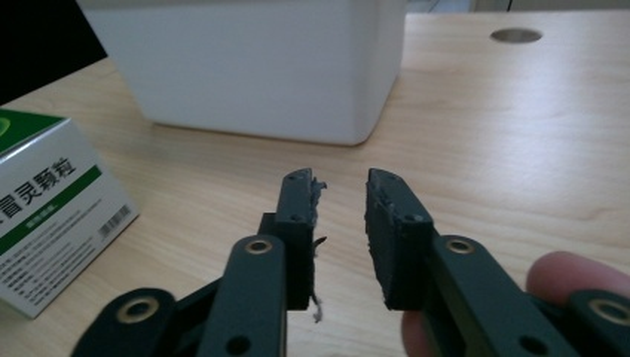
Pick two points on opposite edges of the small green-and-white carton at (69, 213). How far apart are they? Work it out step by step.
Physical size ≈ 9.0 cm
Edge pixels: (69, 119), (69, 284)
Size in pixels = 284 - 119 = 165 px
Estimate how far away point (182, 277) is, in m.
0.172
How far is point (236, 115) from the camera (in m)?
0.251
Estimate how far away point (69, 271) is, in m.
0.175
